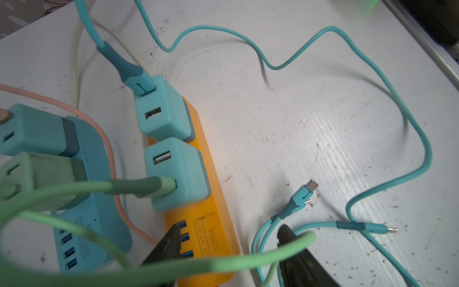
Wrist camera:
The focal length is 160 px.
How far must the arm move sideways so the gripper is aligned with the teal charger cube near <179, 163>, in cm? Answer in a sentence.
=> Compared with the fingertips, the teal charger cube near <179, 163> sits off to the side by 3.1 centimetres left.
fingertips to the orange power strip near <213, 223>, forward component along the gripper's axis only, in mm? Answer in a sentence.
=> The forward distance from the fingertips along the gripper's pointing direction to the orange power strip near <213, 223> is 26 millimetres.
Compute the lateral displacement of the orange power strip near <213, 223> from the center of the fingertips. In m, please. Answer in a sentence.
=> The lateral move that lines the hand up with the orange power strip near <213, 223> is 0.012 metres left.
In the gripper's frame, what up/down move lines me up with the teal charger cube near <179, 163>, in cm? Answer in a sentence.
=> In the gripper's frame, the vertical correction needed to align with the teal charger cube near <179, 163> is 3.1 centimetres up.
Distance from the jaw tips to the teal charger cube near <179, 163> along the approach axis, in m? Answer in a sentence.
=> Along where the gripper points, the separation between its tips and the teal charger cube near <179, 163> is 0.021 metres.
